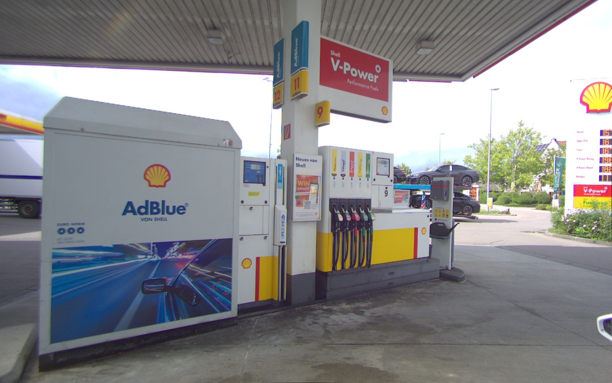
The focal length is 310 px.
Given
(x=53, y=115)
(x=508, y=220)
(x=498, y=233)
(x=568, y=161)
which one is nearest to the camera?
(x=53, y=115)

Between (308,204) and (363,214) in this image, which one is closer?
(308,204)

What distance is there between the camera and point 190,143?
331cm

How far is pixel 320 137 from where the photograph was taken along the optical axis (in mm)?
4278

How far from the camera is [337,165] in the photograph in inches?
179

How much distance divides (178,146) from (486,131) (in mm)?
79872

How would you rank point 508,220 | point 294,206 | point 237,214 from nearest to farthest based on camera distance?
point 237,214 → point 294,206 → point 508,220

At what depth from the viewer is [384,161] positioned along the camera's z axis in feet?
16.6

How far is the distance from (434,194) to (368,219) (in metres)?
2.10

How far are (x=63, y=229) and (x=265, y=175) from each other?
209cm

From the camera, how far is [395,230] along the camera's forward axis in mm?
5227

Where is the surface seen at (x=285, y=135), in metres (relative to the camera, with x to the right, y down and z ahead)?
(-0.31, -0.76, 4.29)

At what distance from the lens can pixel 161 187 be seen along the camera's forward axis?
3.17m

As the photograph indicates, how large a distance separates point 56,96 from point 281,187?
7.89 ft

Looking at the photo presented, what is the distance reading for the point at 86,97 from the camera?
286cm

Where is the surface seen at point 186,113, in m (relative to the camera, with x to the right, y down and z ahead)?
(-1.29, -0.82, 3.34)

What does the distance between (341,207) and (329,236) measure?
1.39 feet

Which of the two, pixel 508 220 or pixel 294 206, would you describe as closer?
pixel 294 206

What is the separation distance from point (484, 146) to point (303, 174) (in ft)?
251

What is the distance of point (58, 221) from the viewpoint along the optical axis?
2707 millimetres

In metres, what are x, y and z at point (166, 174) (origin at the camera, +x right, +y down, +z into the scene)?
(-1.44, -0.19, 3.19)

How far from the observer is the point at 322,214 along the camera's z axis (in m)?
4.45

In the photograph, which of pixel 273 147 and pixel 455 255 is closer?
pixel 273 147
